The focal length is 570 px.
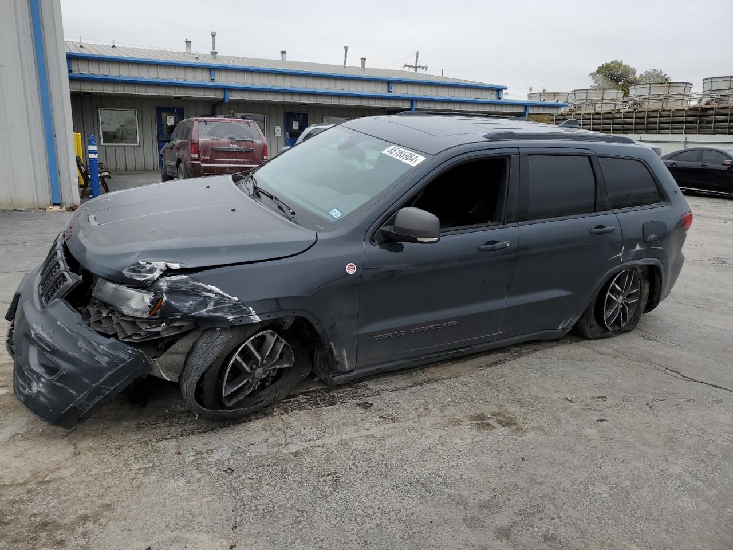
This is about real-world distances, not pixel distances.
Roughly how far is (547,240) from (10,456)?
3.45 meters

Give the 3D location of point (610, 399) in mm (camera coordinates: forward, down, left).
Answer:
(3846, 842, -1659)

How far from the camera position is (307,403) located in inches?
136

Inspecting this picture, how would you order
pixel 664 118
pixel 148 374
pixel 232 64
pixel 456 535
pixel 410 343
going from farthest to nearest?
1. pixel 664 118
2. pixel 232 64
3. pixel 410 343
4. pixel 148 374
5. pixel 456 535

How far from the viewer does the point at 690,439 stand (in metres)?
3.40

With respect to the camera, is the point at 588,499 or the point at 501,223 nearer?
the point at 588,499

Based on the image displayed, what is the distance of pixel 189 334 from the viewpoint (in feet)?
9.61

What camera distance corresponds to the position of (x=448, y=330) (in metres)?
3.72

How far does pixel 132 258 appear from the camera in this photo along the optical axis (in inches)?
111

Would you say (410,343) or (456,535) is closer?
(456,535)

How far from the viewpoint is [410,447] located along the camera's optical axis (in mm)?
3104

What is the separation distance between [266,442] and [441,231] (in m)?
1.67

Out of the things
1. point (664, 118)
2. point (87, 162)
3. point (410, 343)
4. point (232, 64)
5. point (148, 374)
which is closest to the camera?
point (148, 374)

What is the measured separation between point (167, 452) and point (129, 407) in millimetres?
525

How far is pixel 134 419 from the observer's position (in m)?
3.14

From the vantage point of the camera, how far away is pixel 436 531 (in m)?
2.48

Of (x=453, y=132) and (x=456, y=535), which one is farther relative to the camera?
(x=453, y=132)

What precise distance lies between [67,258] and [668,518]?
3.40 m

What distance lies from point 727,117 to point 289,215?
2894cm

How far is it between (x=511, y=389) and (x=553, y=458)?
80cm

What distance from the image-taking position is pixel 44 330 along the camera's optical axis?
278 centimetres

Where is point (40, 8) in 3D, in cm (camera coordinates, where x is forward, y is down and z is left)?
(920, -433, 530)

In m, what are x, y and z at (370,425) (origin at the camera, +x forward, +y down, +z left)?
(3.29, 0.87, -0.02)
